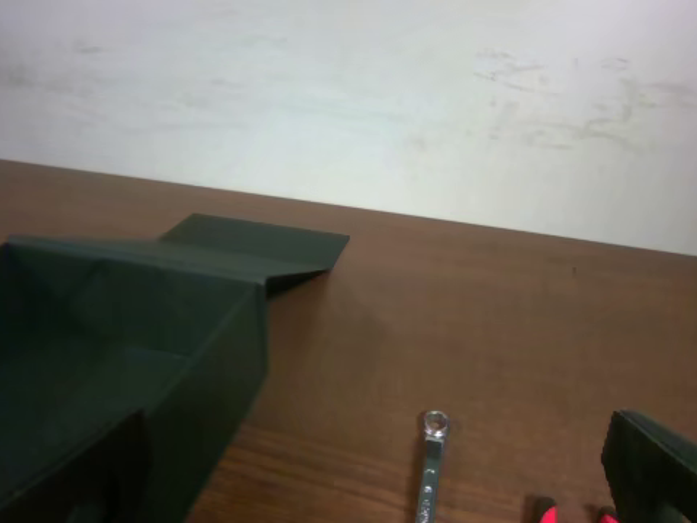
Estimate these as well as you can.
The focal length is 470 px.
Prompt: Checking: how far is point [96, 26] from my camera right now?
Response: 61.7 centimeters

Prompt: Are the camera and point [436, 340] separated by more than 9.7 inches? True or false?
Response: true

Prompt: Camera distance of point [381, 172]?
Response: 61.4 centimeters

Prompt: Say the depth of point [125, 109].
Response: 66.2 centimeters

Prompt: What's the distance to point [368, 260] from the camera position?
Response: 51.4 centimeters

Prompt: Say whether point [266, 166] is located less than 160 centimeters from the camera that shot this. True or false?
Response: true

